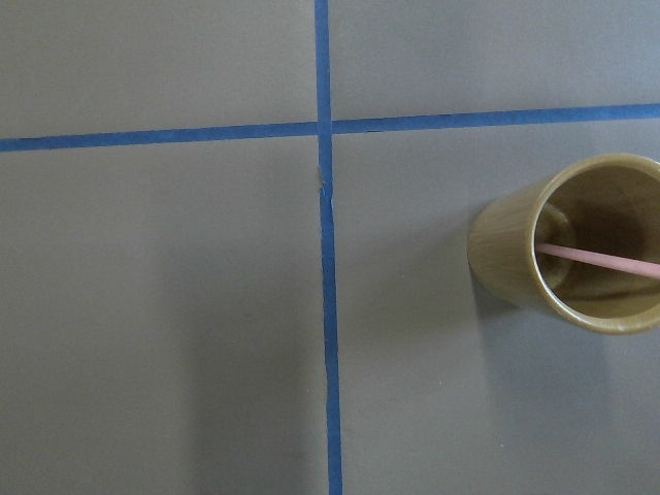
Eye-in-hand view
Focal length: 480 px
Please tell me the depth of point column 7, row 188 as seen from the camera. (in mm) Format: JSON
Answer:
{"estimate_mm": 373}
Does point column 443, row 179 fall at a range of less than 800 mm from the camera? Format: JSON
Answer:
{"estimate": true}
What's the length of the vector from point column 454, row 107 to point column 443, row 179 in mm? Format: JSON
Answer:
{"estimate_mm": 53}
